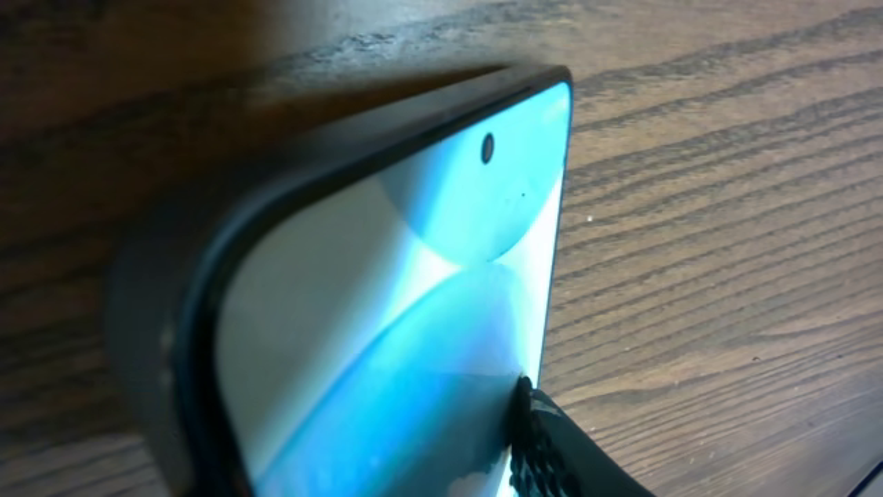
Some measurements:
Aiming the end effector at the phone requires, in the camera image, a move up.
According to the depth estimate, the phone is 2.3 inches from the camera.
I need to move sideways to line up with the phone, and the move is 0.5 inches to the left.
